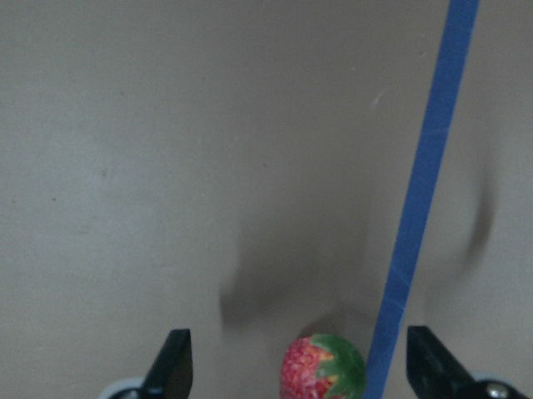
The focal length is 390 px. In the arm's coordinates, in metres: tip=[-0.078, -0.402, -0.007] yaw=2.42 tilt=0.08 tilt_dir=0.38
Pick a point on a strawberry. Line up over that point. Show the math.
Strawberry: pixel (322, 367)
Going straight down, the gripper lands at: (297, 339)
Error right in the image ≈ 0.009 m
Error up in the image ≈ -0.003 m
Image right, in the arm's axes = (cos(yaw), sin(yaw)) = (cos(2.42), sin(2.42)) = (-0.751, 0.661)
Image up, in the arm's axes = (-sin(yaw), cos(yaw)) = (-0.661, -0.751)
Move = error right × image right + error up × image up = 0.009 × (-0.751, 0.661) + (-0.003) × (-0.661, -0.751) = (-0.005, 0.008) m
Target = tip + move = (-0.078, -0.402) + (-0.005, 0.008) = (-0.083, -0.394) m
Length of the move = √((-0.005)² + 0.008²) = 0.009 m
Already lined up (within 0.02 m)? 0.009 < 0.02, so yes
